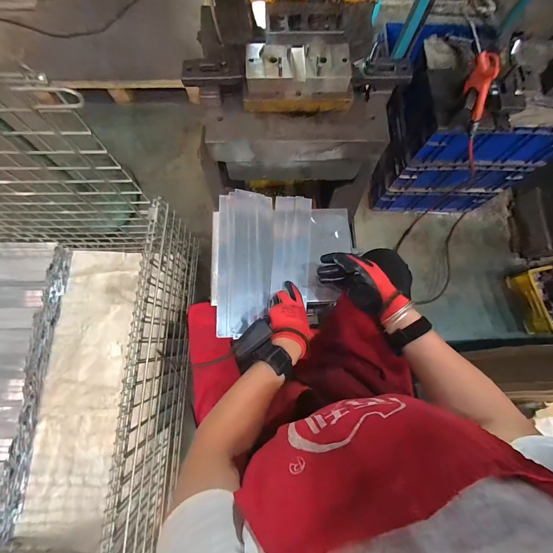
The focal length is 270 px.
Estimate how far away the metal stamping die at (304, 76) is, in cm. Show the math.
Edge pixels: (245, 76), (352, 76)
Real size ≈ 19.9 cm
Size in the image = 352 - 245 = 107 px
Depth = focal length * real size / size in the image = 270 * 19.9 / 107 = 50.2 cm
